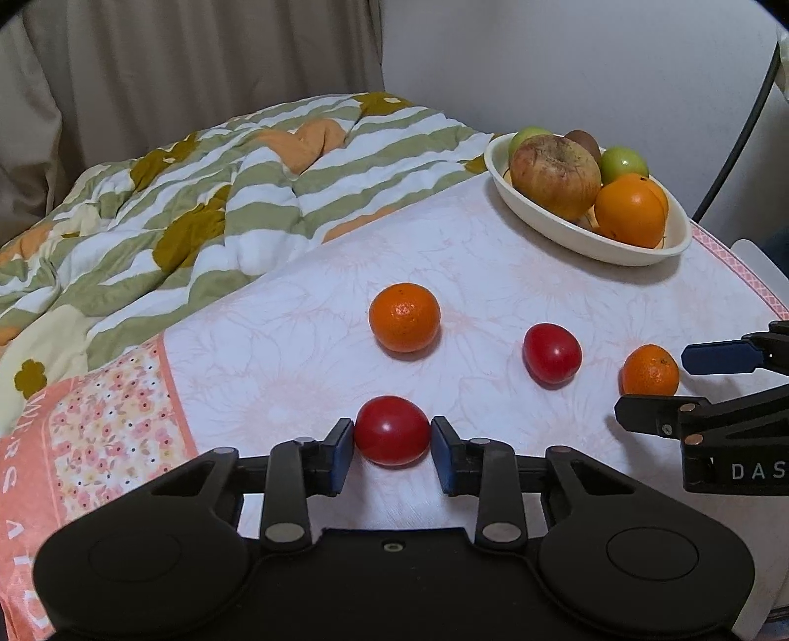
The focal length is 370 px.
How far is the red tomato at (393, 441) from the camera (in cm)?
15.7
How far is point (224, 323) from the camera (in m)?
0.214
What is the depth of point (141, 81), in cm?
72.1
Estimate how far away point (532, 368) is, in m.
0.185
